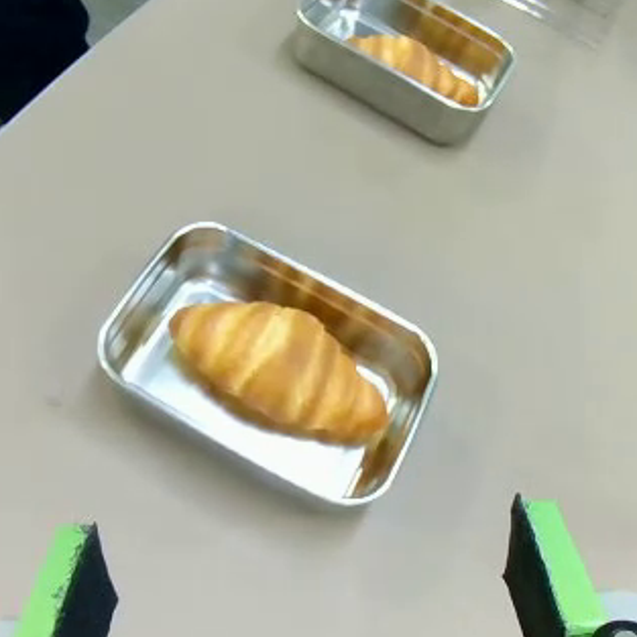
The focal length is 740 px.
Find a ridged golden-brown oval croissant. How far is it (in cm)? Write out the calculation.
Position in the image: (271, 359)
Edge pixels: (209, 304), (360, 441)
Size in the image = sqrt((360 - 209)**2 + (441 - 304)**2) = 204 px
Real size ~ 12.7 cm
Depth = focal length * real size / size in the image = 740 * 12.7 / 204 = 46.1 cm
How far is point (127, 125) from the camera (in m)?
0.561
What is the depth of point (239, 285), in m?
0.488
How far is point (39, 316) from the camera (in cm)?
46.6
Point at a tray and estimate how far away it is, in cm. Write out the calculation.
Position in the image: (206, 261)
Edge pixels: (128, 291), (410, 436)
Size in the image = sqrt((410 - 128)**2 + (436 - 291)**2) = 317 px
Real size ~ 19.2 cm
Depth = focal length * real size / size in the image = 740 * 19.2 / 317 = 44.8 cm
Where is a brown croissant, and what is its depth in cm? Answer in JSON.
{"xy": [401, 53], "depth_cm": 61.3}
